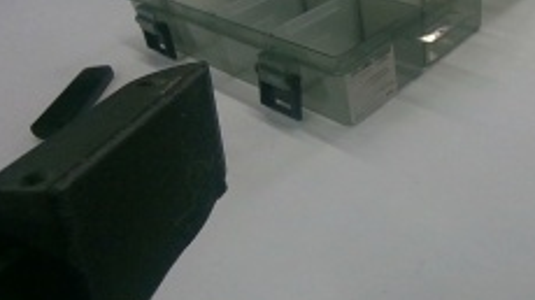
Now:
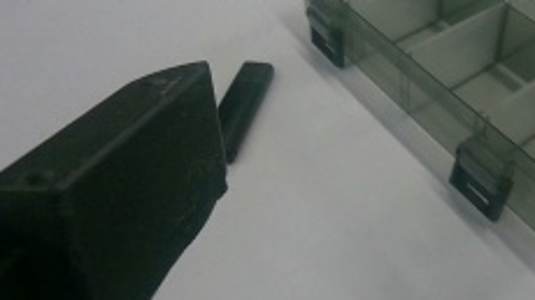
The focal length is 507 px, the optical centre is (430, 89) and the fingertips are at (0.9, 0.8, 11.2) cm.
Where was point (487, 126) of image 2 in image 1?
[273, 40]
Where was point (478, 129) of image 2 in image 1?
[267, 46]
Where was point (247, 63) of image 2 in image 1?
[86, 70]
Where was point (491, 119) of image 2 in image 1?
[275, 33]
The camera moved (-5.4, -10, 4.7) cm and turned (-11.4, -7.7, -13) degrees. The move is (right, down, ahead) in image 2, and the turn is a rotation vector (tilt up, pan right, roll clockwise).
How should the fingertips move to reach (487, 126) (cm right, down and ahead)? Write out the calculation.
In image 1: (273, 40)
Lens distortion: small
Corrected for the turn = (273, 40) rotated by (11.4, 7.7, 13) degrees = (366, -89)
Disparity in y = -89 - 126 = -215 px
Pixels from centre = -89 - 89 = -178 px
Depth = (focal length * move down - pixels from centre * move ahead) / disparity = (507 * (-10) - (-178) * 4.7) / (-215) = (-5070 - (-836.6)) / (-215) = -4233.4 / (-215) = 19.7 cm
Right of the camera = (x - centre x) * depth / focal length = (487 - 430) * 19.7 / 507 = 2.2 cm
Down from the camera = (y - centre y) * depth / focal length = (126 - 89) * 19.7 / 507 = 1.4 cm
From the fingertips = (right, down, depth) - fingertips = (2.2, 1.4, 19.7) - (0.9, 0.8, 11.2) = (1.3, 0.6, 8.5) cm
Between the fingers? no
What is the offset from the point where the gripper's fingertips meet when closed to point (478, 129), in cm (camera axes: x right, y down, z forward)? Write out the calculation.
In image 1: (267, 46)
Lens distortion: small
Corrected for the turn = (267, 46) rotated by (11.4, 7.7, 13) degrees = (359, -84)
Disparity in y = -84 - 129 = -213 px
Pixels from centre = -84 - 89 = -173 px
Depth = (focal length * move down - pixels from centre * move ahead) / disparity = (507 * (-10) - (-173) * 4.7) / (-213) = (-5070 - (-813.1)) / (-213) = -4256.9 / (-213) = 20.0 cm
Right of the camera = (x - centre x) * depth / focal length = (478 - 430) * 20.0 / 507 = 1.9 cm
Down from the camera = (y - centre y) * depth / focal length = (129 - 89) * 20.0 / 507 = 1.6 cm
From the fingertips = (right, down, depth) - fingertips = (1.9, 1.6, 20.0) - (0.9, 0.8, 11.2) = (1.0, 0.8, 8.8) cm
Between the fingers? no
